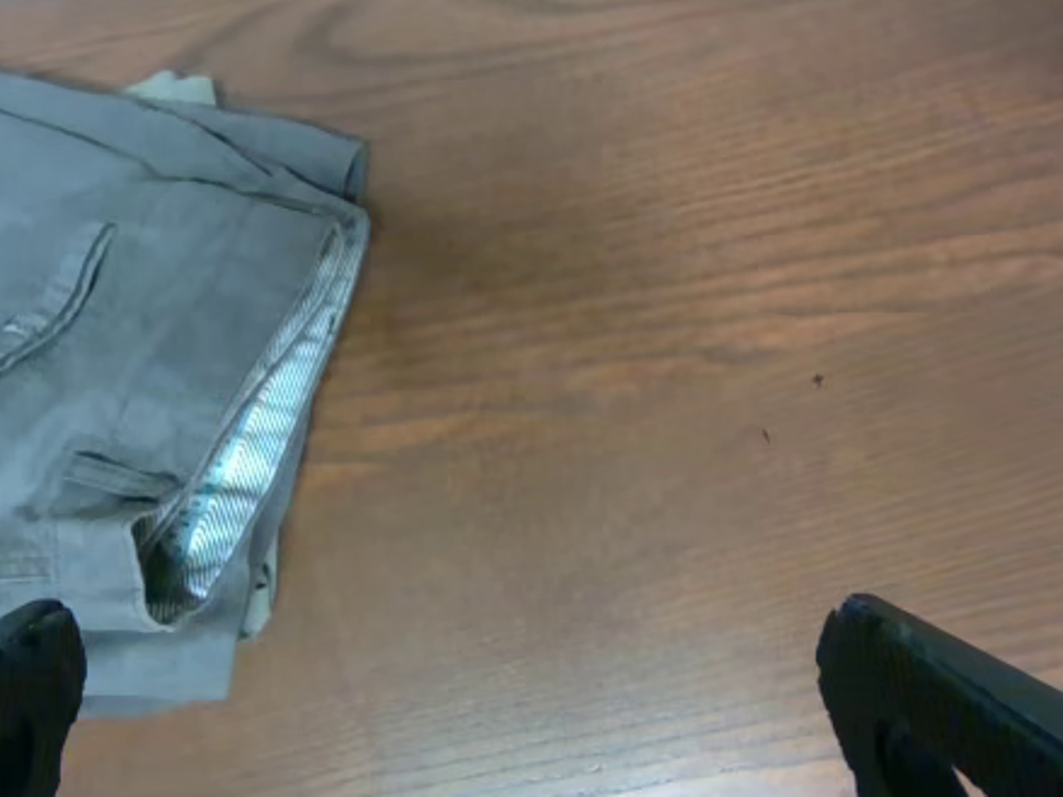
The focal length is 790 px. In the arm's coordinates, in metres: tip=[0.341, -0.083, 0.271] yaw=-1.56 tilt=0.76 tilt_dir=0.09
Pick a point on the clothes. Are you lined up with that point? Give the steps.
Clothes: at (37, 386)
Where the gripper would land if lowered vertically: (494, 618)
Gap right in the image ≈ -0.182 m
Gap up in the image ≈ 0.088 m
Image right, in the arm's axes = (cos(yaw), sin(yaw)) = (cos(-1.56), sin(-1.56)) = (0.011, -1.000)
Image up, in the arm's axes = (-sin(yaw), cos(yaw)) = (1.000, 0.011)
Move = gap right × image right + gap up × image up = -0.182 × (0.011, -1.000) + 0.088 × (1.000, 0.011) = (0.086, 0.183) m
Goal = tip + move = (0.341, -0.083) + (0.086, 0.183) = (0.427, 0.100) m
Distance to move = √(0.086² + 0.183²) = 0.202 m
Lined up (within 0.02 m)? 0.202 ≥ 0.02, so no
